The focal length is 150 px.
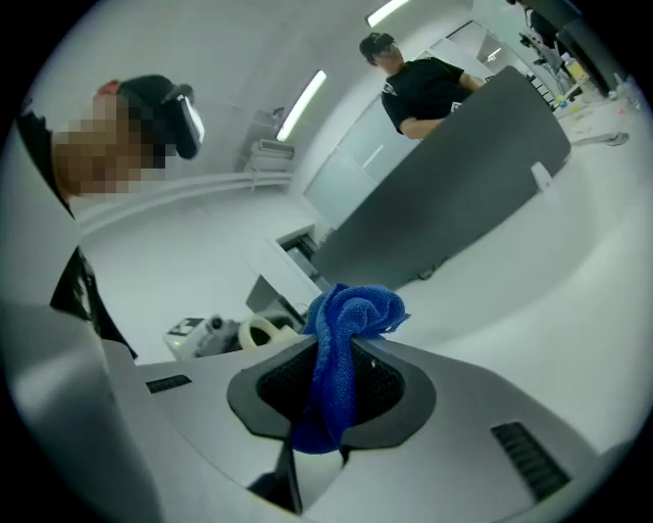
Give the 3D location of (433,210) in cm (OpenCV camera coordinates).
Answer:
(22.1, -11.4, 29.7)

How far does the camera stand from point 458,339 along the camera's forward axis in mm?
168

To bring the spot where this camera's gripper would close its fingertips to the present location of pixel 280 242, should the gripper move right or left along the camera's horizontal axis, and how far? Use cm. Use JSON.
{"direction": "left", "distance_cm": 86.8}

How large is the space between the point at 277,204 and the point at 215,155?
1354mm

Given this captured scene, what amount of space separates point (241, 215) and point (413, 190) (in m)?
2.463

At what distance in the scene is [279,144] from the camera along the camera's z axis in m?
2.210

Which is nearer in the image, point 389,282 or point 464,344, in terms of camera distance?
point 464,344

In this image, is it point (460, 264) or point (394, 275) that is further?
point (394, 275)

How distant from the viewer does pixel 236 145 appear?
1.912m

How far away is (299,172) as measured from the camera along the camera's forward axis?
2724 mm

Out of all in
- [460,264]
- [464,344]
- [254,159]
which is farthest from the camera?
[254,159]

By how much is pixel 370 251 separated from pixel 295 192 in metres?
3.070

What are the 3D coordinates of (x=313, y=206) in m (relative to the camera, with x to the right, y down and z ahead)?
(-0.388, -1.109, 2.963)

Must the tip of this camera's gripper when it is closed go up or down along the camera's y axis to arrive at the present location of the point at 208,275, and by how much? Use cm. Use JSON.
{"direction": "down", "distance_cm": 8.9}

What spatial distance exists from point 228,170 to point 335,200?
6.684 feet

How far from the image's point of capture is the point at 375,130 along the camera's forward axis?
1.851 meters

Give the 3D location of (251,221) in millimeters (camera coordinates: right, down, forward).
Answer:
(-1256, -632, 2163)

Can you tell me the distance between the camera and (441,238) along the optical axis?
0.313 m

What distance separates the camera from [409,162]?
0.898ft

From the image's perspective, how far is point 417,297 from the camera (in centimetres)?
33.0

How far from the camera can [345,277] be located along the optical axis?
18.95 inches

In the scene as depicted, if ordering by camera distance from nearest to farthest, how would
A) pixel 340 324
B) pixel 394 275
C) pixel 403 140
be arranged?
pixel 340 324
pixel 394 275
pixel 403 140

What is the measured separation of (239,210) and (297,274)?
53.39 inches

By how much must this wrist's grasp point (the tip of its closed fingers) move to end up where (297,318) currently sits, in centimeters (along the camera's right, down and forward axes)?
(-17.7, 23.6, 65.1)

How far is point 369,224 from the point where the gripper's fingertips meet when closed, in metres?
0.322

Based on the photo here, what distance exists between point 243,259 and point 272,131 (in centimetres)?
238.4

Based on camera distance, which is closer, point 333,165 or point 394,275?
point 394,275
